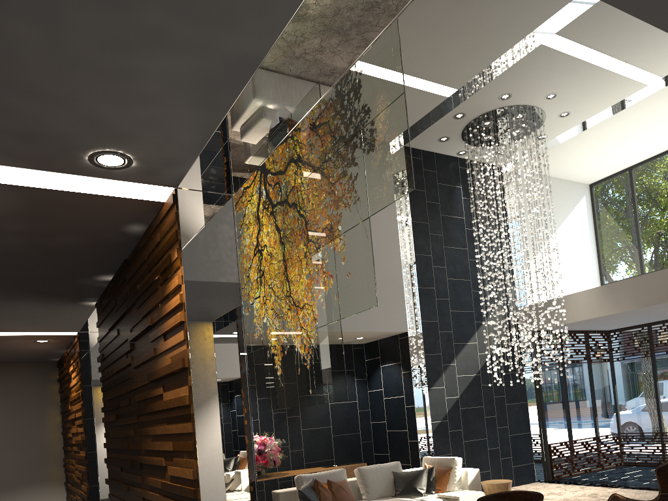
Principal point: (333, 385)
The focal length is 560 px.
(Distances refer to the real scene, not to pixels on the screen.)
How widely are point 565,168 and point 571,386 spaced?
167 inches

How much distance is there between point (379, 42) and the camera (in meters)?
3.36

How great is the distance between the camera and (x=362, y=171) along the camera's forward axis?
3584 mm

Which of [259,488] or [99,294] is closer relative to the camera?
[99,294]

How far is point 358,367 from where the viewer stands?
1009 cm

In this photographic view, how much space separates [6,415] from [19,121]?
7.59 metres

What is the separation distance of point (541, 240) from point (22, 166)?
747cm

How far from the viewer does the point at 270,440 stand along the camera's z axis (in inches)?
340

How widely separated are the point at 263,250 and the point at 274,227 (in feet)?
0.92

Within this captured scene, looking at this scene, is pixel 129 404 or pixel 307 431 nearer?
pixel 129 404

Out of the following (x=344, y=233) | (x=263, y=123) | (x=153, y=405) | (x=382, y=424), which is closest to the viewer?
(x=263, y=123)

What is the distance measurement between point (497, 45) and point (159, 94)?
21.0ft

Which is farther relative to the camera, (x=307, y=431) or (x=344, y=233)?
(x=307, y=431)

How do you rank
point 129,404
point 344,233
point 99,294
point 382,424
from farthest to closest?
point 382,424, point 99,294, point 129,404, point 344,233

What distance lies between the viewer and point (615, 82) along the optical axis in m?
8.04

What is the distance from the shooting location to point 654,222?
35.5 feet

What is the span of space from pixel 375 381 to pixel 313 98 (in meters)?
7.88

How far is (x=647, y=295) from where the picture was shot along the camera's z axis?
867 centimetres

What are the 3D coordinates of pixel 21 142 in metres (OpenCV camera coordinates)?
(-1.28, -1.00, 2.31)

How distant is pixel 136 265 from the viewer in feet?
12.0

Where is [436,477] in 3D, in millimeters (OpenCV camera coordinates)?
(1356, 1217, 7425)

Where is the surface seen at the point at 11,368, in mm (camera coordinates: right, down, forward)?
(-4965, -258, 8658)

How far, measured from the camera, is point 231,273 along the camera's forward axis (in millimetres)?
2993
